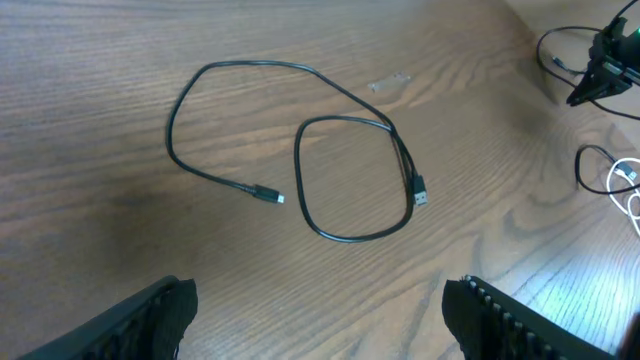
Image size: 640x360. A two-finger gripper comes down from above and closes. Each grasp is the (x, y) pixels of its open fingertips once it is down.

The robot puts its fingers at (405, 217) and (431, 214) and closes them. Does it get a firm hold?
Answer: No

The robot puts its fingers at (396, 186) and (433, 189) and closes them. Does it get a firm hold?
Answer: Yes

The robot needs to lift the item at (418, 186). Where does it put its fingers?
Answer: [[401, 185], [426, 184]]

